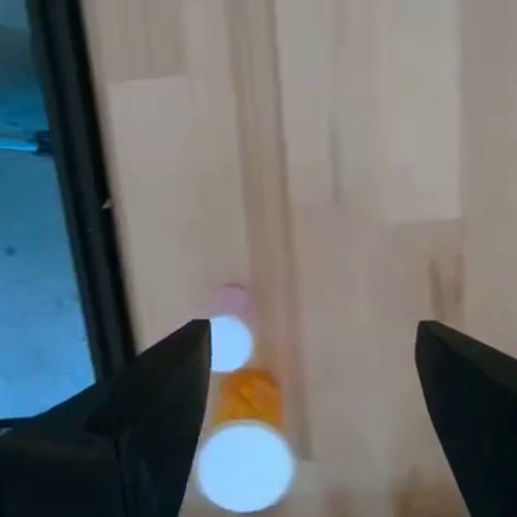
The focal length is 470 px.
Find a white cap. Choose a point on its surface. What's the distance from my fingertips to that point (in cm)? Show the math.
Where the fingertips would meet: pixel (323, 335), depth ≈ 10.9 cm
White cap: pixel (231, 336), depth ≈ 21.1 cm
Forward = object depth - fingertip depth = 21.1 - 10.9 = 10.2 cm
Right of the fingertips ≈ -3.1 cm
Down from the fingertips ≈ 1.8 cm
Distance = √(forward² + right² + down²) = √(10.2² + (-3.1)² + 1.8²) = 10.8 cm
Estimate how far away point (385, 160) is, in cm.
25.6
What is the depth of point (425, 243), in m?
0.266
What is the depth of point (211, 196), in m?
0.262
